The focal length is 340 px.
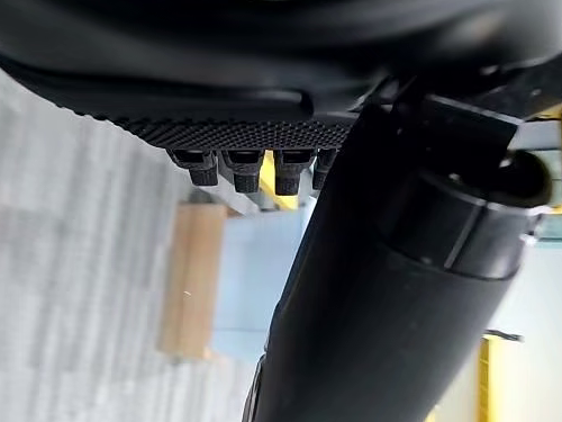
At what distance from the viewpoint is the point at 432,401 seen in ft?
0.228

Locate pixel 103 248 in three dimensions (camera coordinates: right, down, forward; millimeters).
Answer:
(-458, 97, 865)

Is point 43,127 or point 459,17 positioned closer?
point 459,17

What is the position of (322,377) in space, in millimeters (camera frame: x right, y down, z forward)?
(8, 34, 68)

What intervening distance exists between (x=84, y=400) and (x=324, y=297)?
1004 mm

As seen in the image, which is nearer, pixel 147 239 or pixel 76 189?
pixel 76 189

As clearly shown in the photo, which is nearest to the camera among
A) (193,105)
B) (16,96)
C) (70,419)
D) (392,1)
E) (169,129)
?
(392,1)

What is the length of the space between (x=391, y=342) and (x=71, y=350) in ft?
3.063

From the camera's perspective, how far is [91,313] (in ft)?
2.730

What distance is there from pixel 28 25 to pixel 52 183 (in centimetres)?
82.6

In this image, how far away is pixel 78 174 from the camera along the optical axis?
79.2cm

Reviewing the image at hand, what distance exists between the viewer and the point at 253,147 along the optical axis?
10.1cm

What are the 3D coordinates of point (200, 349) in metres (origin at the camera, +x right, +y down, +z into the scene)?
(-0.249, 0.426, 1.033)

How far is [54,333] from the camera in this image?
74.2 centimetres

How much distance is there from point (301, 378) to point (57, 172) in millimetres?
846

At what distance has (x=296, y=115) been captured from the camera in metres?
0.065

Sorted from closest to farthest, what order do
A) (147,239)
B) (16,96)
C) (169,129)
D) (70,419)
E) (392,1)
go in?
(392,1), (169,129), (16,96), (70,419), (147,239)

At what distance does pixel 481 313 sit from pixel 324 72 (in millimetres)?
50

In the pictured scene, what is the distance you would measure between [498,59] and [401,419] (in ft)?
0.222

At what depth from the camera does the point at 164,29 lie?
4.9 centimetres

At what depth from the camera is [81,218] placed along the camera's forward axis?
800mm

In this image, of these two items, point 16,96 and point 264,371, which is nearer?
point 264,371

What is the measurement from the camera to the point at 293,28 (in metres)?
0.048
